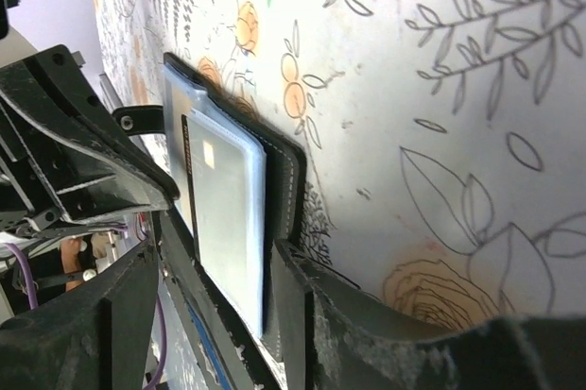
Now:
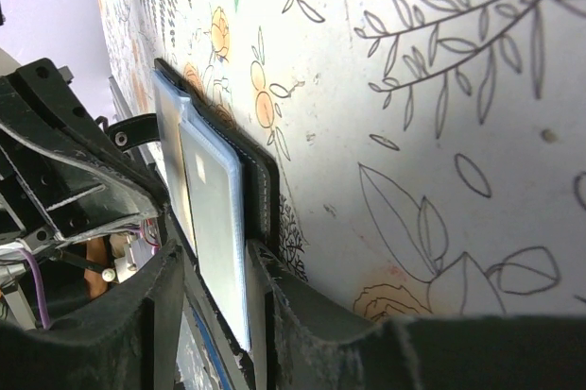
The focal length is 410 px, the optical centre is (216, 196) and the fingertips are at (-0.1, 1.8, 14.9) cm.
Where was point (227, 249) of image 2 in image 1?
[241, 240]
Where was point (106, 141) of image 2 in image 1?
[119, 131]
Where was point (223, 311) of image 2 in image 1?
[234, 303]
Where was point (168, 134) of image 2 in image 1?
[176, 127]
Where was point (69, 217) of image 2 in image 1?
[77, 201]
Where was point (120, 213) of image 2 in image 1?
[130, 203]
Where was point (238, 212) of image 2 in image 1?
[259, 201]
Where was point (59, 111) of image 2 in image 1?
[74, 99]
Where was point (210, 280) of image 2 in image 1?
[216, 273]
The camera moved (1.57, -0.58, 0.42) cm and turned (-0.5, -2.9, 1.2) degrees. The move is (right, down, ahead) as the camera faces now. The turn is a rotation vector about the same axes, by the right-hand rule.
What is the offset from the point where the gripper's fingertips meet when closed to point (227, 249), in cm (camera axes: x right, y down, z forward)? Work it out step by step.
Match in image 1: (241, 240)
Lens distortion: small
With the camera's turn undone = (241, 240) rotated by (0.5, 2.9, -1.2) degrees = (263, 236)
Disparity in x = 263 - 227 = 36 px
Pixels from centre = 263 - 216 = 47 px
Depth = (focal length · move right - pixels from centre · move ahead) / disparity = (410 · 1.57 - 47 · 0.42) / 36 = (643.7 - 19.74) / 36 = 623.96 / 36 = 17.3 cm
Right of the camera = (x - centre x) · depth / focal length = (227 - 216) · 17.3 / 410 = 0.5 cm
Down from the camera = (y - centre y) · depth / focal length = (249 - 196) · 17.3 / 410 = 2.2 cm
Offset = (right, down, depth) - fingertips = (0.5, 2.2, 17.3) - (-0.1, 1.8, 14.9) = (0.6, 0.4, 2.4) cm
Would closing now pinch that exact spot? no
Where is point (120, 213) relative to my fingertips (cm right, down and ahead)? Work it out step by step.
Match in image 1: (130, 203)
Lens distortion: small
With the camera's turn undone = (130, 203) rotated by (0.5, 2.9, -1.2) degrees = (152, 201)
Disparity in x = 152 - 120 = 32 px
Pixels from centre = 152 - 216 = -64 px
Depth = (focal length · move right - pixels from centre · move ahead) / disparity = (410 · 1.57 - (-64) · 0.42) / 32 = (643.7 - (-26.88)) / 32 = 670.58 / 32 = 21.0 cm
Right of the camera = (x - centre x) · depth / focal length = (120 - 216) · 21.0 / 410 = -4.9 cm
Down from the camera = (y - centre y) · depth / focal length = (213 - 196) · 21.0 / 410 = 0.9 cm
Offset = (right, down, depth) - fingertips = (-4.9, 0.9, 21.0) - (-0.1, 1.8, 14.9) = (-4.8, -0.9, 6.1) cm
Would closing now pinch that exact spot? no
